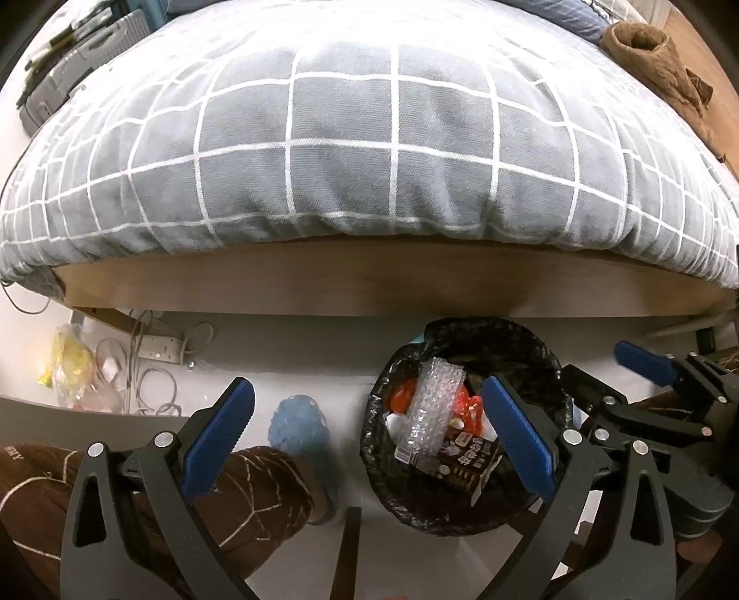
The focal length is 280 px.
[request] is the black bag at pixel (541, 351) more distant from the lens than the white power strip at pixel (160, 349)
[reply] No.
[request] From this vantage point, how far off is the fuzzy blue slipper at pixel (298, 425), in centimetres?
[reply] 49.0
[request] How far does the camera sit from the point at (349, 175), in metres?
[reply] 0.099
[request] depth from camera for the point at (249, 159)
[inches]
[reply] 3.8
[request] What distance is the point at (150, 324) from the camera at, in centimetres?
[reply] 58.2
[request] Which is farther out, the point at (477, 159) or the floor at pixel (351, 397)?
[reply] floor at pixel (351, 397)
